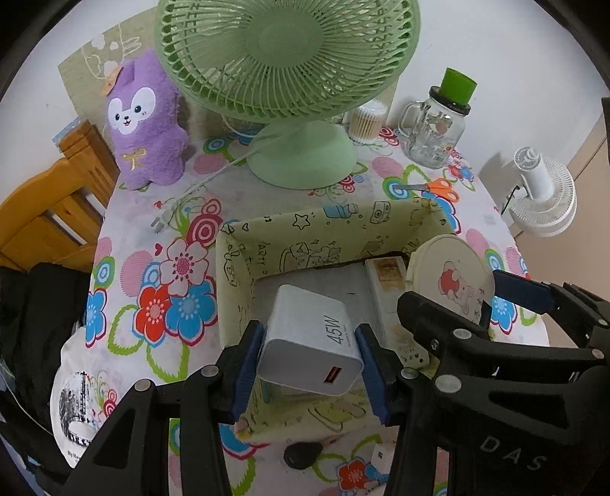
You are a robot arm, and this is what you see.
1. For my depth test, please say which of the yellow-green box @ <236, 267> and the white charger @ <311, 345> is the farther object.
the yellow-green box
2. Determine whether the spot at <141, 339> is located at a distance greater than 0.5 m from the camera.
no
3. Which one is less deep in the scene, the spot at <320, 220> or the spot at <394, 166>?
the spot at <320, 220>
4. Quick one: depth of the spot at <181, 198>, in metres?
0.294 m
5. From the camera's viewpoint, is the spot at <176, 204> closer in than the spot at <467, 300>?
no
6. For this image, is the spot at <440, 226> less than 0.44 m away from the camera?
yes
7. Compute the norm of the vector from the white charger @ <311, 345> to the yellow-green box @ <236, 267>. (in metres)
0.106 m
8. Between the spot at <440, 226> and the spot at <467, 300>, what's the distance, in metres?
0.094 m
